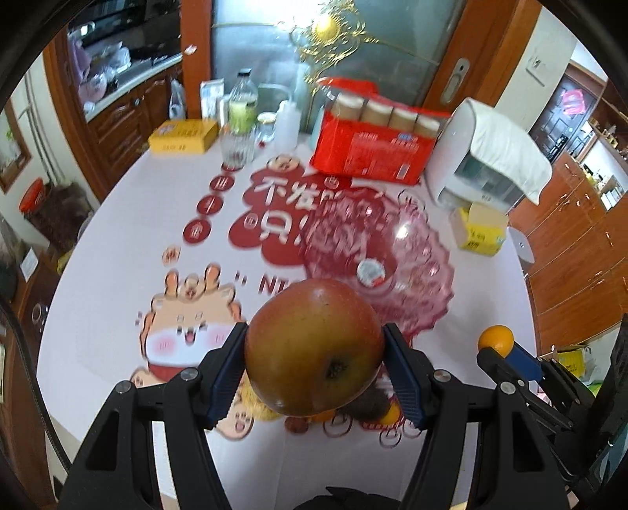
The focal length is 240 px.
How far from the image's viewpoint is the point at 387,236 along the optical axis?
1.508 ft

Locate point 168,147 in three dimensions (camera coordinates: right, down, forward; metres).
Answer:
(-0.379, -0.313, 0.499)

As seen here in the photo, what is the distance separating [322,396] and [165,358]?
0.32 m

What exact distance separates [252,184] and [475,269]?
1.812 feet

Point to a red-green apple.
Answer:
(314, 346)

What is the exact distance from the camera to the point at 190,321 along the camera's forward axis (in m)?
0.34

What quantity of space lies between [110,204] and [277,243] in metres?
0.43

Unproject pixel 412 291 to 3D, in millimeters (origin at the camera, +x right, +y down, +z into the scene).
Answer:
(179, 45, 404)

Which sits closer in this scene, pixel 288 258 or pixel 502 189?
pixel 288 258

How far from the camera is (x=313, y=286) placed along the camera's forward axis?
9.9 centimetres

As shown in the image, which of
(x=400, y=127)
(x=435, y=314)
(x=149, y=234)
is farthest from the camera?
(x=400, y=127)

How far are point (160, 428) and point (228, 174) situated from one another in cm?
51.7

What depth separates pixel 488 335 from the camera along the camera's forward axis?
15.3 cm

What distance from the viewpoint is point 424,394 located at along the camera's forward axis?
0.07 metres

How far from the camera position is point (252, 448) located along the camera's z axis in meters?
0.26

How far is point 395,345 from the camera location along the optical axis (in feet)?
0.31

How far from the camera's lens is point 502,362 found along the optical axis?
129 mm
